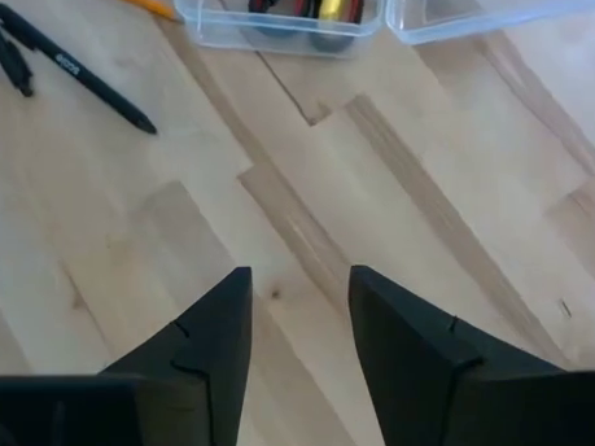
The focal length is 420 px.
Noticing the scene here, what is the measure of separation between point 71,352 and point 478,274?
0.831ft

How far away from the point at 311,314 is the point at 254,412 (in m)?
0.067

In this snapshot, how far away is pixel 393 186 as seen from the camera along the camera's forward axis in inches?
10.72

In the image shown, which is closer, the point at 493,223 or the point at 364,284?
the point at 364,284

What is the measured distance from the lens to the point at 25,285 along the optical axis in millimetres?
248

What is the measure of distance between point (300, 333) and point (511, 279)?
135 mm

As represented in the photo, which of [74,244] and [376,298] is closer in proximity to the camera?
[376,298]

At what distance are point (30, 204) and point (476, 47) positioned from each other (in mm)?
310

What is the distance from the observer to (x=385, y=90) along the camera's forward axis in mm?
281

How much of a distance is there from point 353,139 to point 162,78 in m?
0.131

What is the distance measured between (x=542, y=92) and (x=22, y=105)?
34.3 cm

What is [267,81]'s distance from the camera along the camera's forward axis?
0.905 feet

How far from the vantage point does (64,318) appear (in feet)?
0.812

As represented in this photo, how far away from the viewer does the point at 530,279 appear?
270 mm

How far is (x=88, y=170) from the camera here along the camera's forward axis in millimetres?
260

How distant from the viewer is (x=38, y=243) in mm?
252

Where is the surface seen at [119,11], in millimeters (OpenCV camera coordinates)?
(-120, -144, 275)

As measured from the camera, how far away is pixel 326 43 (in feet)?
0.914

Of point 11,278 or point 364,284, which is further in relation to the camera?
point 11,278

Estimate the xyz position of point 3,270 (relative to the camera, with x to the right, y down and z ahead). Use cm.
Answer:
(-18.2, 2.9, 24.8)

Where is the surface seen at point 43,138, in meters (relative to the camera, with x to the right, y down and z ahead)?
(-0.164, -0.055, 0.260)
